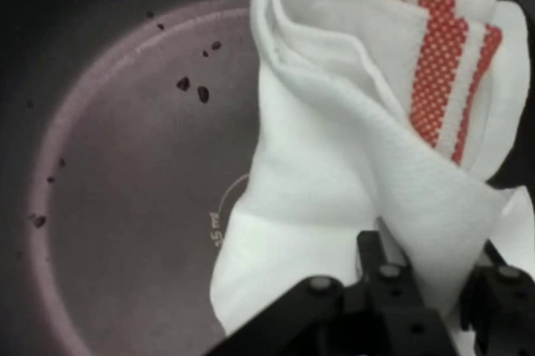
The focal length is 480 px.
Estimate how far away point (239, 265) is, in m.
0.175
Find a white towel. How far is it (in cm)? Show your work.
Position in the image: (395, 63)
Edges: (260, 134), (498, 167)
Span in pixels = sqrt((498 - 260)^2 + (167 - 134)^2) = 240 px
Physical span: about 8.3 cm
Distance = focal length * physical span / span in pixels = 480 * 8.3 / 240 = 16.6 cm
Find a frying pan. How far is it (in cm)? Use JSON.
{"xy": [83, 160], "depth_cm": 25.8}
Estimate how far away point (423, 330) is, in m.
0.098
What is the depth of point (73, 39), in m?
0.242
